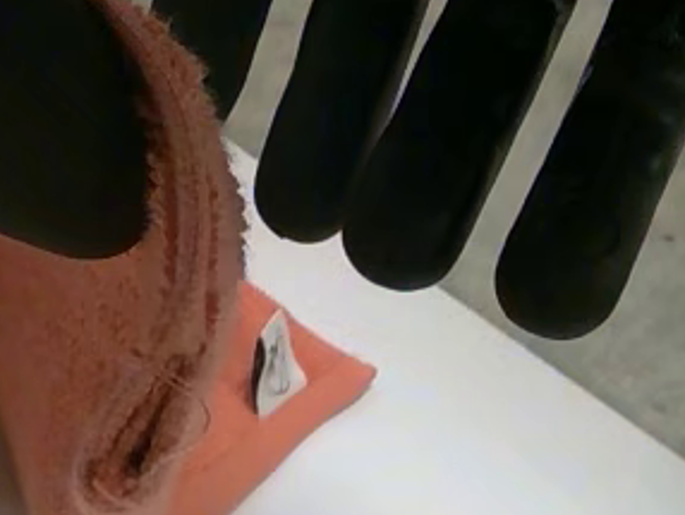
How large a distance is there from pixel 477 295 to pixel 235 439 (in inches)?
13.50

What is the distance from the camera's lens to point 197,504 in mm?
293

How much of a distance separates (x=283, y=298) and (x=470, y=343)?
15.4 cm

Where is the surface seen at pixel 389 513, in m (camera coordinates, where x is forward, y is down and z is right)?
(0.355, 0.097, 0.017)

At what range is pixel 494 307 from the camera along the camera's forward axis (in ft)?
2.118

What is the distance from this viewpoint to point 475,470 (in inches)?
16.89

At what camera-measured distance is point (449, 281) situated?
2.131ft

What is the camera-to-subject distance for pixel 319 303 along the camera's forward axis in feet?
1.649

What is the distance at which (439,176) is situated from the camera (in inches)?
5.01

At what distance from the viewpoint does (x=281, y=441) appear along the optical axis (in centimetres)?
35.3

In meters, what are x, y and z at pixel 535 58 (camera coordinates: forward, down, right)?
(0.131, -0.027, 0.026)

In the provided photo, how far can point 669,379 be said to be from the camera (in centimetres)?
62.8

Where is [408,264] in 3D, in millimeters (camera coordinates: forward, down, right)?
(129, 1, 9)

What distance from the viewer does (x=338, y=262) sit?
22.81 inches
